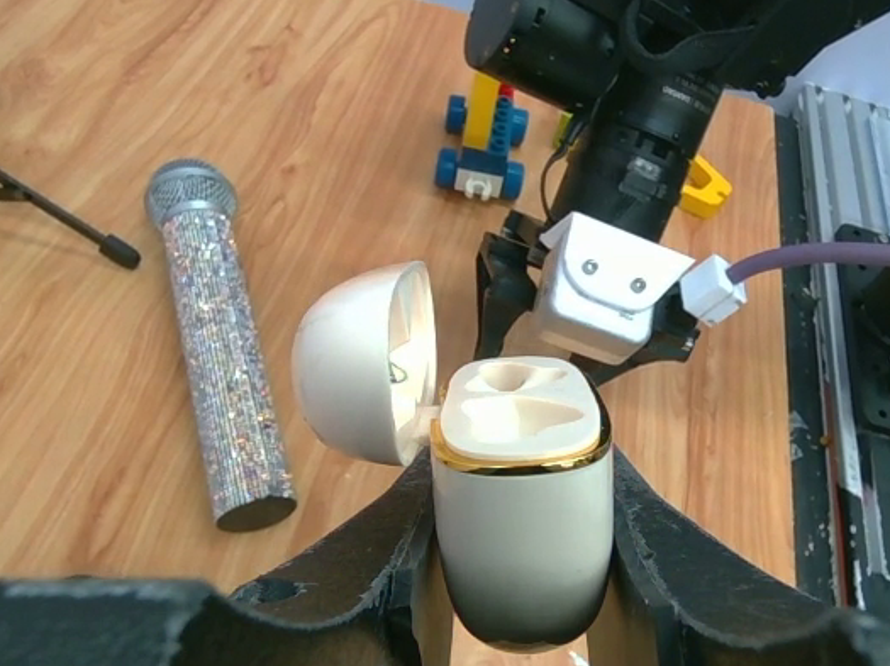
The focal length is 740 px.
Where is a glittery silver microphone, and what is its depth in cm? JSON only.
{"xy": [192, 202], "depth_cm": 41.8}
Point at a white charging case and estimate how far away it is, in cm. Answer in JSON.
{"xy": [516, 432], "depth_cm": 8.3}
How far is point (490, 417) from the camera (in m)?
0.085
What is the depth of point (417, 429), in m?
0.106
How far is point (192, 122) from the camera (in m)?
0.517
